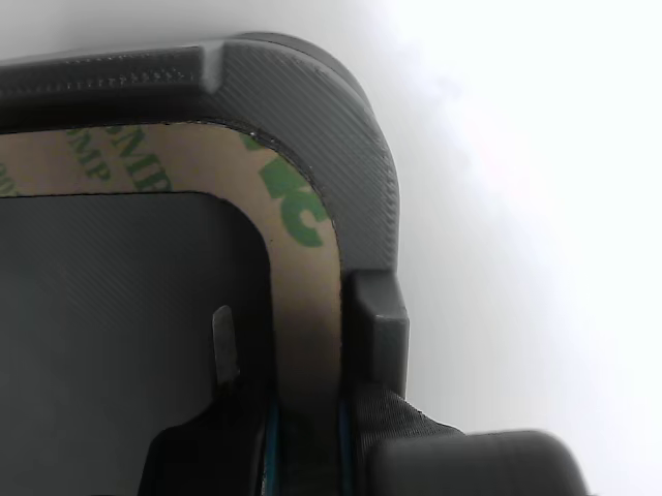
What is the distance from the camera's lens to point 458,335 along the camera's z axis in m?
0.197

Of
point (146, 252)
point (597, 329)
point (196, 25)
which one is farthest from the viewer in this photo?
point (597, 329)

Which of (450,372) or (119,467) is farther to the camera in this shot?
(450,372)

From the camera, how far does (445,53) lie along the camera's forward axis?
170 mm

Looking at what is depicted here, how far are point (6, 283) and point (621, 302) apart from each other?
0.165 metres

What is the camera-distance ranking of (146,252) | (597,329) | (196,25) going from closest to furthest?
1. (146,252)
2. (196,25)
3. (597,329)

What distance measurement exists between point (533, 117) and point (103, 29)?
0.374 feet

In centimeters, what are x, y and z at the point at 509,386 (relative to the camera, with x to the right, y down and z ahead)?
(4.9, 3.6, 20.4)

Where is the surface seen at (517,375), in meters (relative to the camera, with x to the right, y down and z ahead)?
(0.051, 0.033, 0.202)

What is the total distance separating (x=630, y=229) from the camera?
0.187 m

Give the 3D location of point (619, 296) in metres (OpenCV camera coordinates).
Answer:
(0.081, 0.009, 0.194)

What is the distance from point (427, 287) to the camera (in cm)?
19.2

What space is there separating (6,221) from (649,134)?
6.44 inches

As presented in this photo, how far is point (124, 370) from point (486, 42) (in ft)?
0.383

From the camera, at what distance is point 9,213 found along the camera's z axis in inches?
5.22

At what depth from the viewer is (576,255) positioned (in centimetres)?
18.9

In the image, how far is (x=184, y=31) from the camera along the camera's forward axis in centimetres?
16.6

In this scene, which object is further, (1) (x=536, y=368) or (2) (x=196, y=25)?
(1) (x=536, y=368)

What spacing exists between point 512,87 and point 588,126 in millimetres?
24

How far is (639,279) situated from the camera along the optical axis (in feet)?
0.631

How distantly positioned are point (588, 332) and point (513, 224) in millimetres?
42

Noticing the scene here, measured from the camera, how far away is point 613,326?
0.647ft
